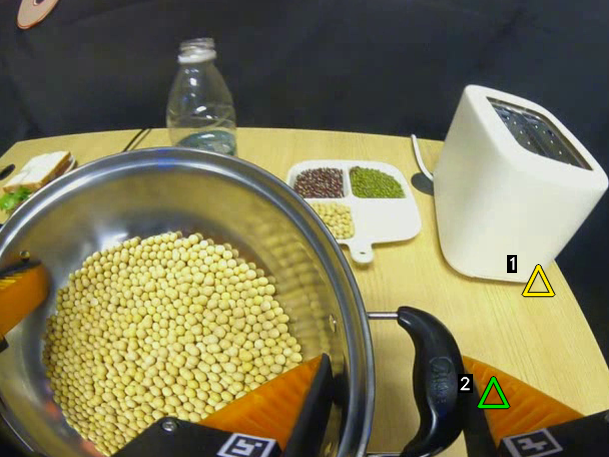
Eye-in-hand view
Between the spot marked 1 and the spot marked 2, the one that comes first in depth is the spot marked 2.
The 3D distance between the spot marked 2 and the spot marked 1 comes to 27.2 centimetres.
